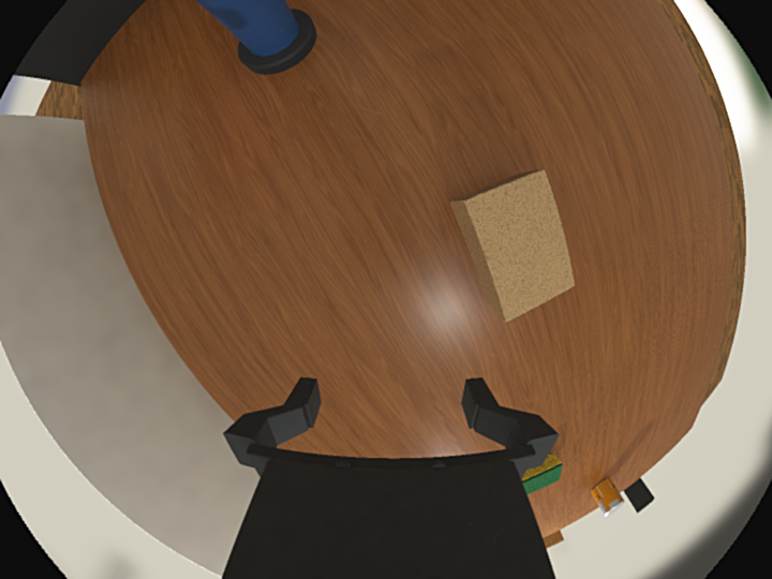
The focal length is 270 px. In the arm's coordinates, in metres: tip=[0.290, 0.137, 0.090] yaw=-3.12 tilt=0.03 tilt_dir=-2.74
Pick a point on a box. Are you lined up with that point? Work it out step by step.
Box: at (516, 242)
Where the gripper would land: (388, 296)
Gap right in the picture ~ 0.112 m
Gap up in the picture ~ 0.067 m
Picture right, in the arm's axes = (cos(yaw), sin(yaw)) = (cos(-3.12), sin(-3.12)) = (-1.000, -0.022)
Picture up, in the arm's axes = (-sin(yaw), cos(yaw)) = (0.022, -1.000)
Move = gap right * picture right + gap up * picture up = 0.112 * (-1.000, -0.022) + 0.067 * (0.022, -1.000) = (-0.111, -0.069) m
Goal = tip + move = (0.290, 0.137) + (-0.111, -0.069) = (0.179, 0.068) m
Distance to move = sqrt((-0.111)**2 + (-0.069)**2) = 0.131 m
Lined up (within 0.02 m)? 0.131 >= 0.02, so no
